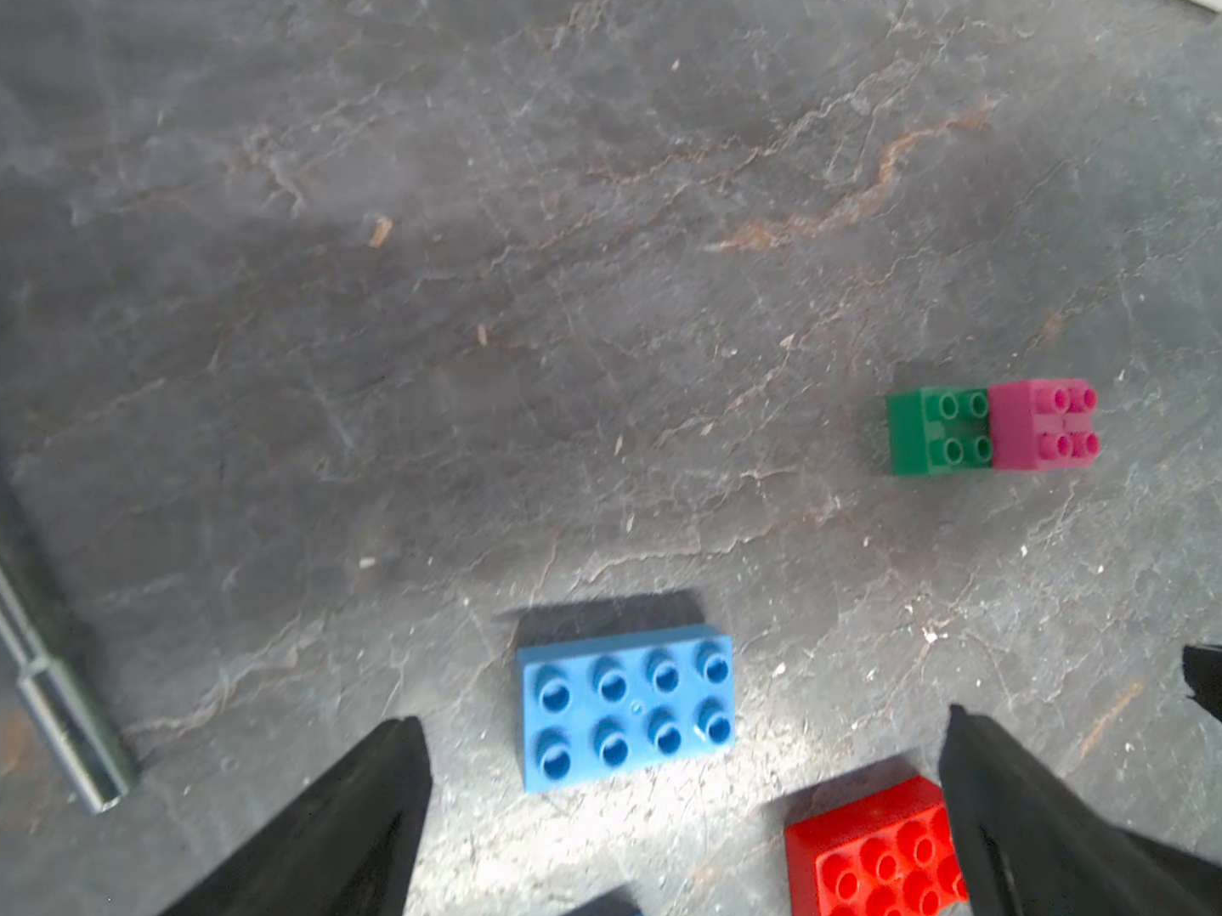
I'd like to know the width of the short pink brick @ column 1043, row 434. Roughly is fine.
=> ~0.04 meters.
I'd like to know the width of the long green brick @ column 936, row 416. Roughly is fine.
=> ~0.04 meters.
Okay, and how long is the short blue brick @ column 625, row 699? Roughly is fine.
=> ~0.06 meters.
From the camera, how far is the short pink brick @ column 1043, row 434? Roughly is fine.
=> ~0.21 meters.
